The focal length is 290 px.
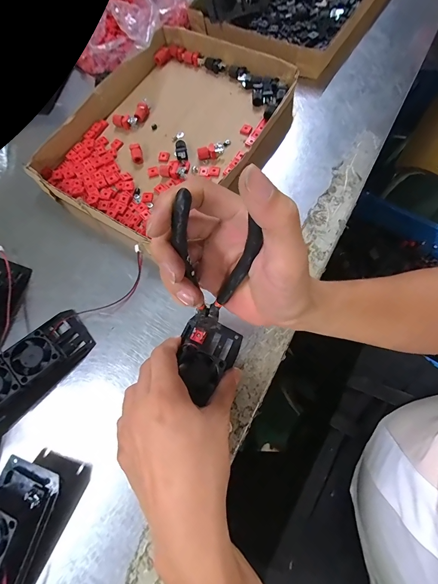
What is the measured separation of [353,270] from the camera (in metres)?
0.934

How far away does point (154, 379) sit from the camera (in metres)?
0.220

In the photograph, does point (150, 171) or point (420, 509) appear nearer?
point (420, 509)

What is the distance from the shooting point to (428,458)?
290 mm

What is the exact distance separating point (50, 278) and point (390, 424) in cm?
45.9

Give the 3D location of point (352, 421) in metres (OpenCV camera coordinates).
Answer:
(0.214, 0.207, 0.468)

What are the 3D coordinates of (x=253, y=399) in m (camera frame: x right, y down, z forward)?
(0.034, 0.105, 0.286)

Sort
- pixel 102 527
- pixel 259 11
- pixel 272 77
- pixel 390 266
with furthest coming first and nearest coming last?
pixel 390 266
pixel 259 11
pixel 272 77
pixel 102 527

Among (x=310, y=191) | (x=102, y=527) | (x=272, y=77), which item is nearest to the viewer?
(x=102, y=527)

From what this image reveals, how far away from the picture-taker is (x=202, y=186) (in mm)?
169

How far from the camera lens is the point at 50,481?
0.249 meters

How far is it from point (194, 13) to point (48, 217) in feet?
1.230

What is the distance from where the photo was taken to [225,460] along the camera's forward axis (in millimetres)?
203

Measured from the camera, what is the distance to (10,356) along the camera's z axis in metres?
0.284

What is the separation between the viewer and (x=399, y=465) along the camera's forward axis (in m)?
0.318

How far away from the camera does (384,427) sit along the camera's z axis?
380 millimetres

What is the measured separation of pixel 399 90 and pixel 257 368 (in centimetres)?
43.5

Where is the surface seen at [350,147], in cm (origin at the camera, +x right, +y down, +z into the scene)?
(16.9, -18.7, 37.7)

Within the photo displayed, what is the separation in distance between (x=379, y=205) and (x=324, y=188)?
2.202ft

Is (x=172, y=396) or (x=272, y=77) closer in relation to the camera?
(x=172, y=396)

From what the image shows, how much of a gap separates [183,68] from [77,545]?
599 millimetres

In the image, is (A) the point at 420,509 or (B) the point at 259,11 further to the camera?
(B) the point at 259,11

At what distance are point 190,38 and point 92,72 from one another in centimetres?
15.8
